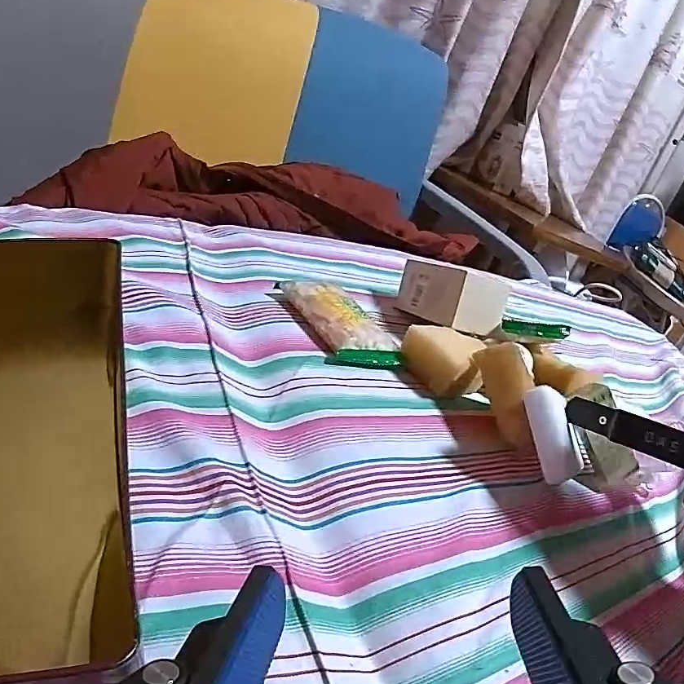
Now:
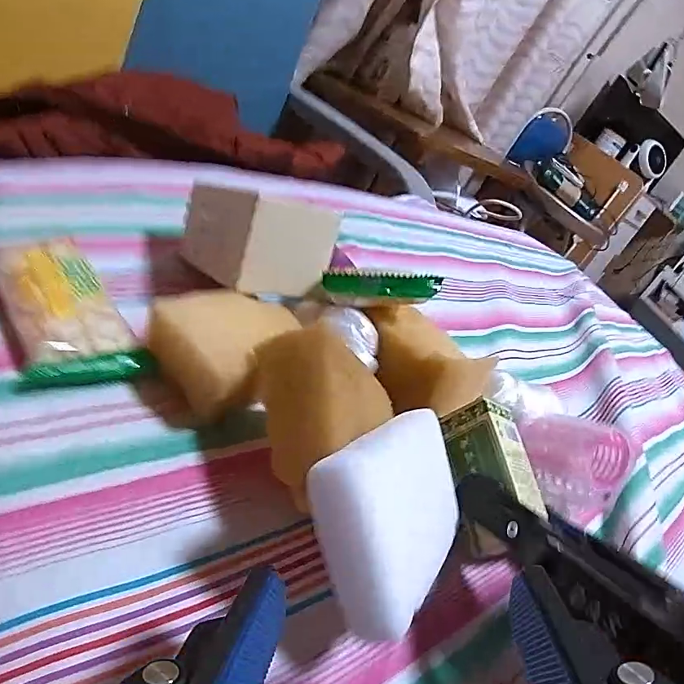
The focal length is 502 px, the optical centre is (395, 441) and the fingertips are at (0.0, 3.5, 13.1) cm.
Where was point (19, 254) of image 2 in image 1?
[308, 286]
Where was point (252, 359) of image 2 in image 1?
[471, 360]
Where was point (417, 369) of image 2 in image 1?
[558, 375]
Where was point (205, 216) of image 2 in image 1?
[421, 282]
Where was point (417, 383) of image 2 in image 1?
[559, 382]
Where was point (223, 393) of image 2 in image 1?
[456, 377]
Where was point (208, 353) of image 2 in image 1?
[448, 353]
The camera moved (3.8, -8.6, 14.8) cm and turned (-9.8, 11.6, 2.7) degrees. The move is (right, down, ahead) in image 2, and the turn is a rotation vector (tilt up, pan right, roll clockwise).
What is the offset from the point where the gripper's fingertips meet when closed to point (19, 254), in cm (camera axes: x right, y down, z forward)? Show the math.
In image 1: (308, 286)
Lens distortion: too large to triangulate
Depth ≈ 18.0 cm
Right of the camera ≈ -18.2 cm
Down from the camera ≈ -9.1 cm
From the fingertips = (right, down, depth) − fingertips = (-18.2, -9.1, 18.0) − (0.0, 3.5, 13.1) = (-18.2, -12.6, 4.9) cm
If I closed now, would that point be between the fingertips? no
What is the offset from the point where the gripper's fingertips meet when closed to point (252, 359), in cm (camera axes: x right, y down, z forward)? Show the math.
In image 1: (471, 360)
Lens distortion: too large to triangulate
Depth ≈ 19.6 cm
Right of the camera ≈ -5.8 cm
Down from the camera ≈ -3.4 cm
From the fingertips = (right, down, depth) − fingertips = (-5.8, -3.4, 19.6) − (0.0, 3.5, 13.1) = (-5.8, -6.9, 6.5) cm
If I closed now, would that point be between the fingertips? no
